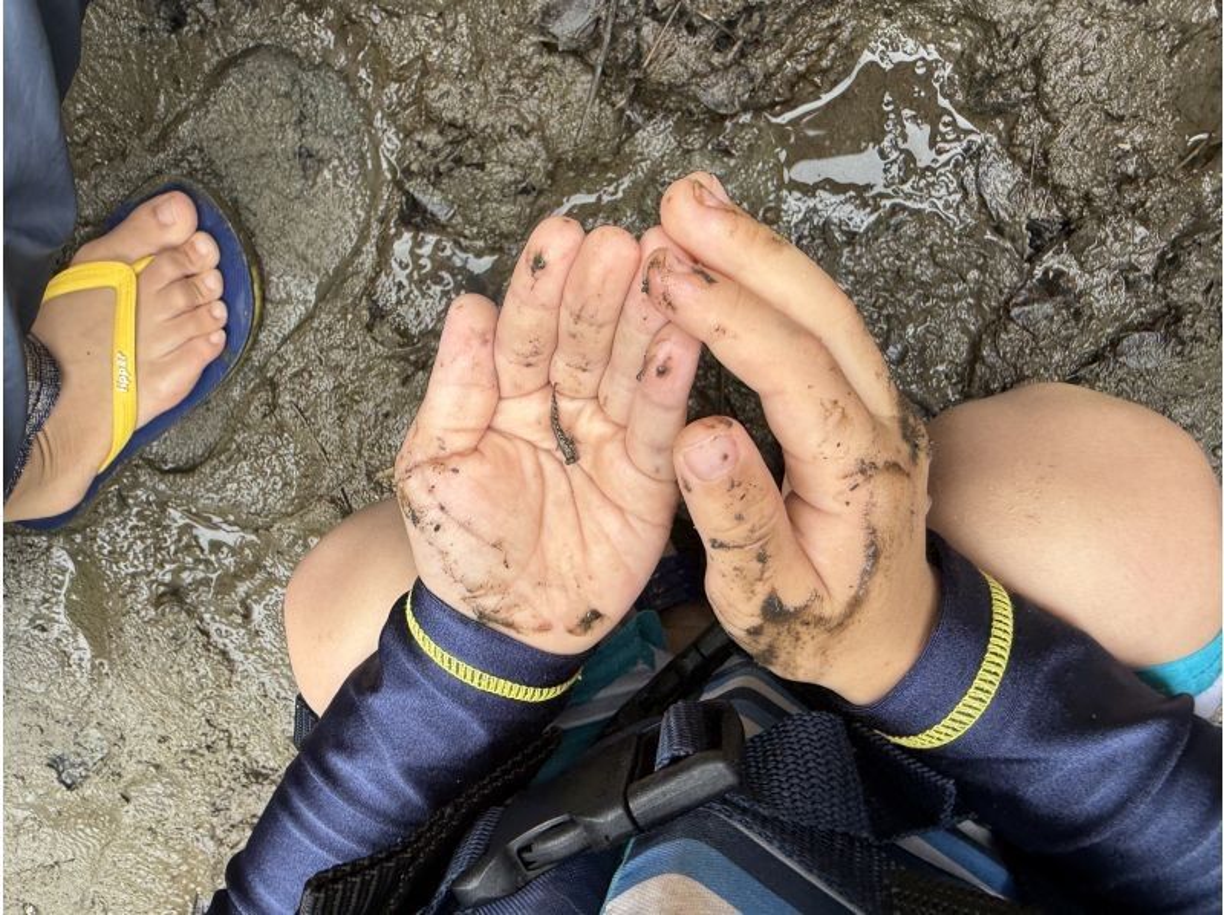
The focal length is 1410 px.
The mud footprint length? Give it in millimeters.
194
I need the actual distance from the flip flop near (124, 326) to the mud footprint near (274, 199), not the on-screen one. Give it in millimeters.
112
